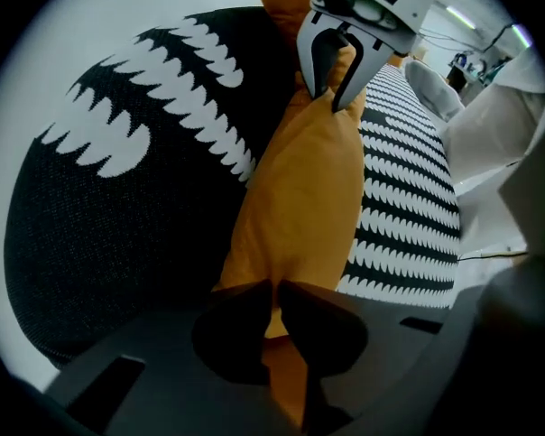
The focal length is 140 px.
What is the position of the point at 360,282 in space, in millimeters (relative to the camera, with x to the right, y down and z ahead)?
(162, 121, 214)

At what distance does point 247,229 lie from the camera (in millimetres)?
125

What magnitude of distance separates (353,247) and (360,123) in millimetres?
341

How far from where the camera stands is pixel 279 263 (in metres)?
0.119

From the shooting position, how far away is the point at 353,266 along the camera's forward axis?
22.5cm

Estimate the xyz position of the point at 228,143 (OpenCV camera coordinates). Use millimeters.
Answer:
(-53, -90, 147)

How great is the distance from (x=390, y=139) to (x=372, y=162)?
11.9 cm

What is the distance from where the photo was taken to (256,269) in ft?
0.393

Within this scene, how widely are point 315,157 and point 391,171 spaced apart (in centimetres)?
26.1

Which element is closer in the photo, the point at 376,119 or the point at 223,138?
the point at 223,138

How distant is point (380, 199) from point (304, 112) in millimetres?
235

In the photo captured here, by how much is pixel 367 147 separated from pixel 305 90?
22.6cm

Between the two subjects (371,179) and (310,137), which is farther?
(371,179)

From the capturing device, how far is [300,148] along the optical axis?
0.131 m

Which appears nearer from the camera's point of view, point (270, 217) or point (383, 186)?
point (270, 217)

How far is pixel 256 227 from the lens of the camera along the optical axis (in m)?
0.123

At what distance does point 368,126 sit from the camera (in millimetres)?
286

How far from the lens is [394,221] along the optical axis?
227mm

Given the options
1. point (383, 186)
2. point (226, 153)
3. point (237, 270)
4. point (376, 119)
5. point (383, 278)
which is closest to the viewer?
point (237, 270)

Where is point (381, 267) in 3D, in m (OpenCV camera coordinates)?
(0.208, 0.097, 0.213)

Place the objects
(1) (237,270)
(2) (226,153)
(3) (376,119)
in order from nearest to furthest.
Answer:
(1) (237,270), (2) (226,153), (3) (376,119)

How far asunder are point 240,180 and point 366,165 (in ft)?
0.915

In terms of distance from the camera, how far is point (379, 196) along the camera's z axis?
0.244 metres
